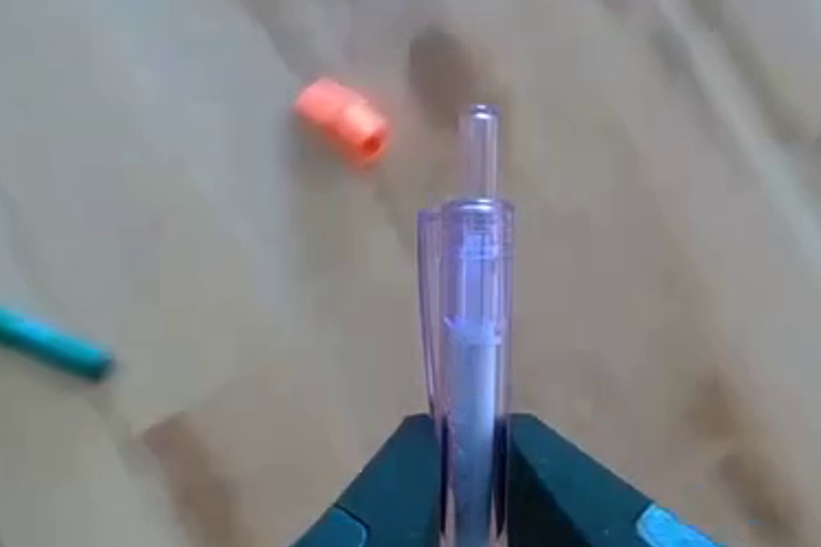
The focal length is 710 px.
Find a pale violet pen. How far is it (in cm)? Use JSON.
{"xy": [462, 324], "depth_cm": 10.4}
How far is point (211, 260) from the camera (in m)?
0.178
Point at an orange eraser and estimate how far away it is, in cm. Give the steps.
Position in the image: (343, 117)
Endpoints: (308, 86), (382, 150)
Size in pixels = √((382 − 308)² + (150 − 86)²) = 98 px
Actual size ≈ 2.5 cm
Depth = focal length × actual size / size in pixels = 710 × 2.5 / 98 = 18.1 cm
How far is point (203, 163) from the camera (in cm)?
18.0
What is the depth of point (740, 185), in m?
0.180
